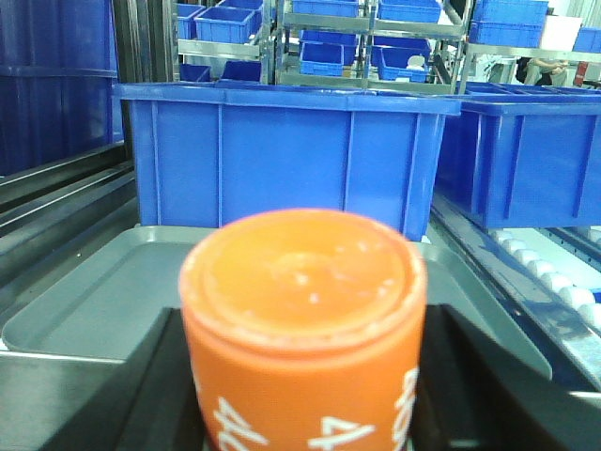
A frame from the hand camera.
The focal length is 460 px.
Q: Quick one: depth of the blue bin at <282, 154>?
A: 19.2 inches
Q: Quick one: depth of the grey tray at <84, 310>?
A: 14.5 inches
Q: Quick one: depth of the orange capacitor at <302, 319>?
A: 2.8 inches
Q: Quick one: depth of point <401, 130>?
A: 18.9 inches
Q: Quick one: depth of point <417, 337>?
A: 3.1 inches
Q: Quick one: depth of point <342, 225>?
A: 3.8 inches
